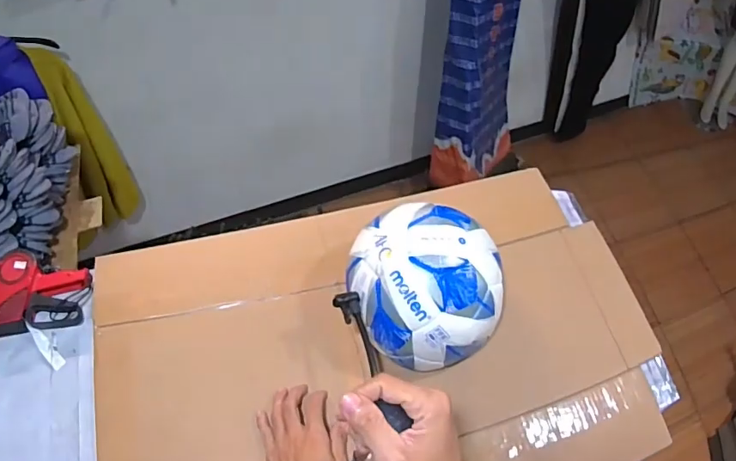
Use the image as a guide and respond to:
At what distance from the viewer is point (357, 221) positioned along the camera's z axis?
0.82m

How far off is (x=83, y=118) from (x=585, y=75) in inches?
75.45

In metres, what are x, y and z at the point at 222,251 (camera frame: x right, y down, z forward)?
(-0.219, 0.033, 0.776)

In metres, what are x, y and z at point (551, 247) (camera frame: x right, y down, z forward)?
(0.285, 0.029, 0.783)

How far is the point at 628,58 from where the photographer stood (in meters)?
2.37

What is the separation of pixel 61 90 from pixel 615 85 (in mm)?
2446

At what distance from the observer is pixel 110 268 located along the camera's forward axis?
2.404 feet

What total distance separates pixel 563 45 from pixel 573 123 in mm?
400

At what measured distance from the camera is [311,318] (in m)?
0.71

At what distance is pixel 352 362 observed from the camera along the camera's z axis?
2.234ft

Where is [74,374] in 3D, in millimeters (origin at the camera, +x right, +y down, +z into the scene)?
(-401, 212, 638)

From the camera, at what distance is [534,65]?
2.11 meters

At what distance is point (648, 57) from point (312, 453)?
2633mm

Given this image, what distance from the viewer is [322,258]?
77.2 cm

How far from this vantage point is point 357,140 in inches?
76.84

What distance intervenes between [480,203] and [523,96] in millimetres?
1488

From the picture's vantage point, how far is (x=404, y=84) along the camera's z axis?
6.242 ft

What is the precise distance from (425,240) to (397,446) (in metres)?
0.30
